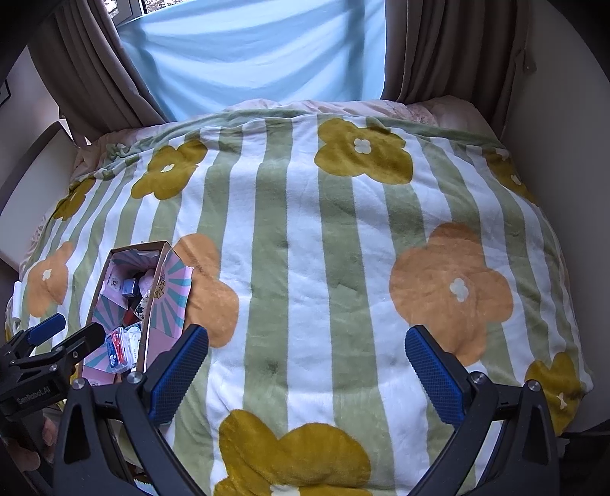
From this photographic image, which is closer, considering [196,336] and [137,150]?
[196,336]

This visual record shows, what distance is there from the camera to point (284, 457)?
241 millimetres

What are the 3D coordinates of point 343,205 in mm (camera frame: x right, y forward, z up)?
(78, 462, 111)

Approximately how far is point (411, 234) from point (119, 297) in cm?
62.1

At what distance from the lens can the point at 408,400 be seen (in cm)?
27.9

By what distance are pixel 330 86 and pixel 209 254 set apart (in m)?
0.883

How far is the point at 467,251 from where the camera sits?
15.65 inches

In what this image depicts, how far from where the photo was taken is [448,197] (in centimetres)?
41.9

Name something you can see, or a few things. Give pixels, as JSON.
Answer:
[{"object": "light blue drape", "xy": [248, 53]}, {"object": "wall", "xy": [564, 153]}]

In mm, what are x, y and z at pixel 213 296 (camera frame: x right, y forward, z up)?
(-174, 413, -68)

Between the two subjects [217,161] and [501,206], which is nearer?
[501,206]

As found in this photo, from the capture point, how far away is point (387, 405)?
283mm

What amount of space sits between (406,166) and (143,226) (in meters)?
0.665

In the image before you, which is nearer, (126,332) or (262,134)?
(126,332)

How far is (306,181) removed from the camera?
483mm

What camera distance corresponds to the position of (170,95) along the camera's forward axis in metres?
0.759

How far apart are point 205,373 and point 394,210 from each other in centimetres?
47.2

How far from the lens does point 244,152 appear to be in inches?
22.87
